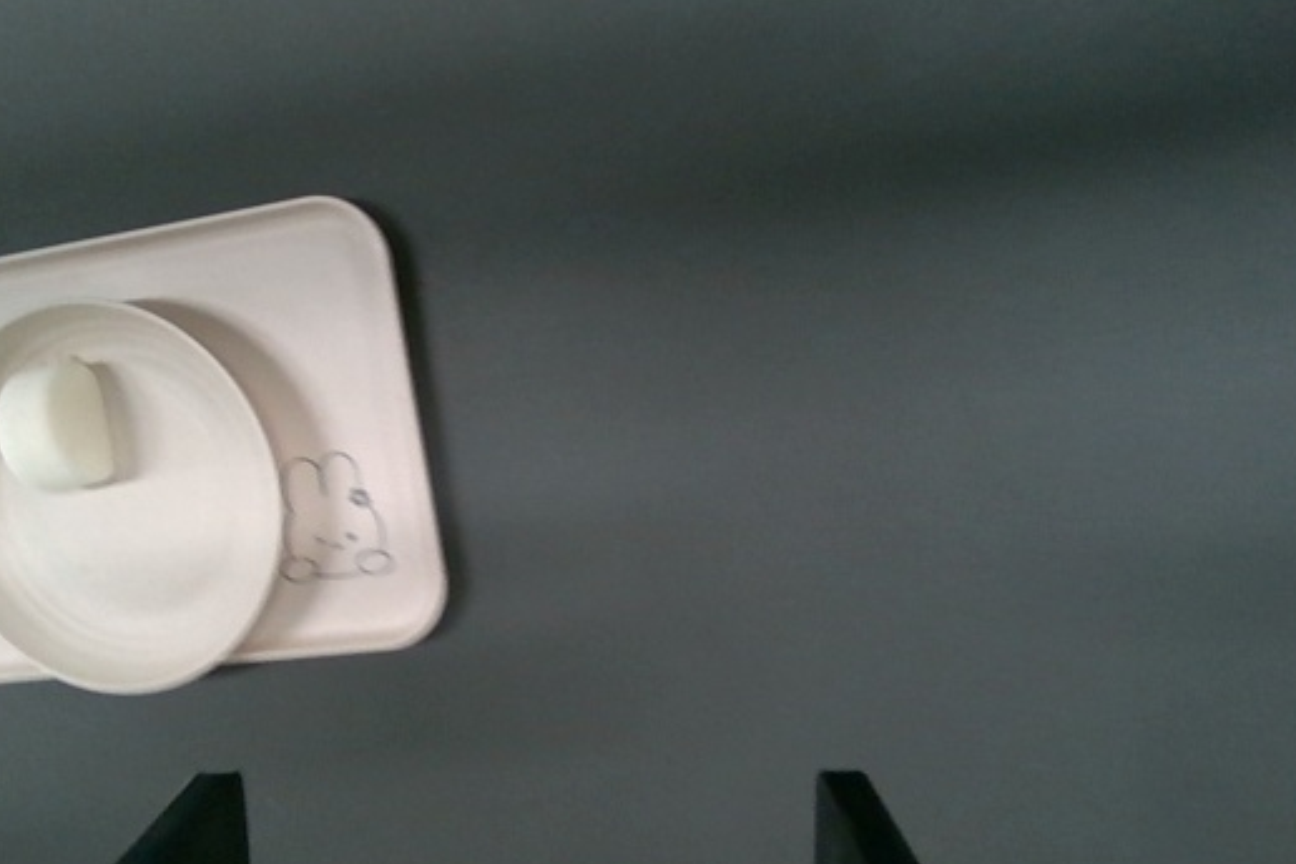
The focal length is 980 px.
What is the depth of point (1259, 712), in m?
0.42
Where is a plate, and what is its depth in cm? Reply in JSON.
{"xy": [131, 583], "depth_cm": 51.0}
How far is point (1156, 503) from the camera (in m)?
0.41
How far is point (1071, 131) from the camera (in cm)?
39.9
